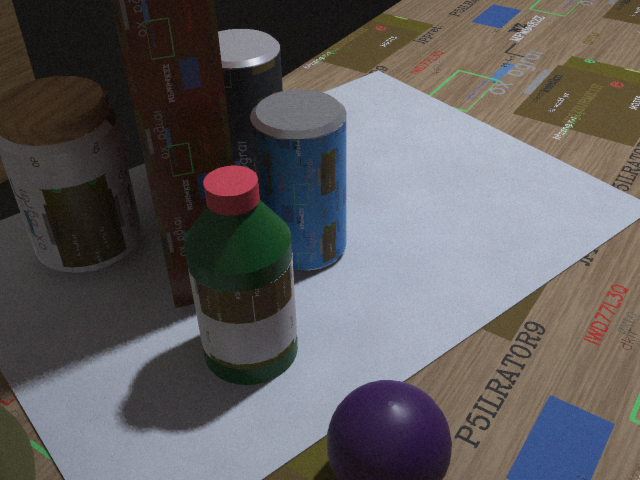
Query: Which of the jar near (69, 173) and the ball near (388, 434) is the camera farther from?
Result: the jar
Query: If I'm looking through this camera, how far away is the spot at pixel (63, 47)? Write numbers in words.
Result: three thousand one hundred twenty-one millimetres
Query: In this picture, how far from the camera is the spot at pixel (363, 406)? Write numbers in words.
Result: three hundred sixty-four millimetres
